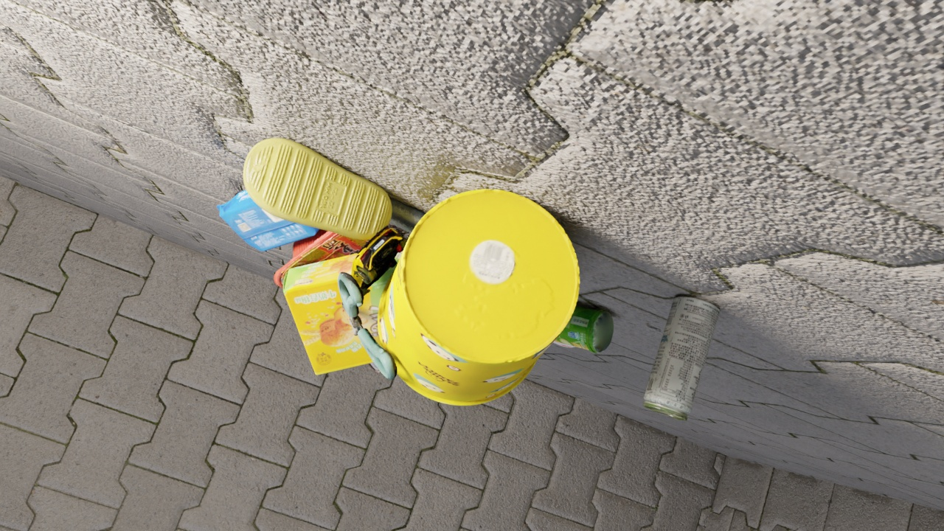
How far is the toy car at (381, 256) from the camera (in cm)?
86.5
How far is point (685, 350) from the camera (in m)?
0.814
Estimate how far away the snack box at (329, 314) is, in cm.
100.6
